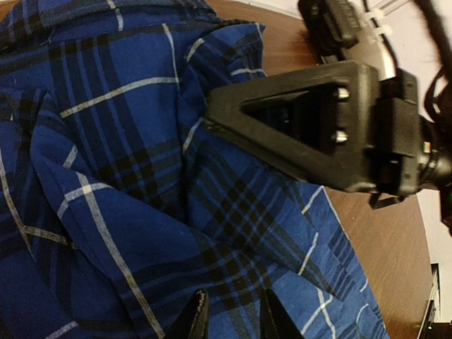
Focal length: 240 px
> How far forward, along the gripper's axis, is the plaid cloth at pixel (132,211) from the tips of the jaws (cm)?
2.2
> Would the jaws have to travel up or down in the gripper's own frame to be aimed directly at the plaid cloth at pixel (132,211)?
up
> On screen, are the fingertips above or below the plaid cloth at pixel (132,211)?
below
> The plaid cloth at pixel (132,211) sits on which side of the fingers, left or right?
left
